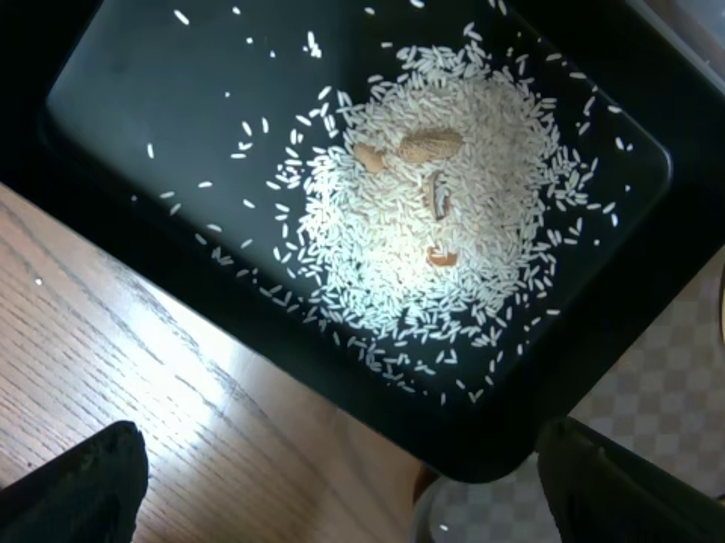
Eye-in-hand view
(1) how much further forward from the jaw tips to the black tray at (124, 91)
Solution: Something like 15 centimeters.
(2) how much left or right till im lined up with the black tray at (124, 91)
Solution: That's 9 centimeters to the left.
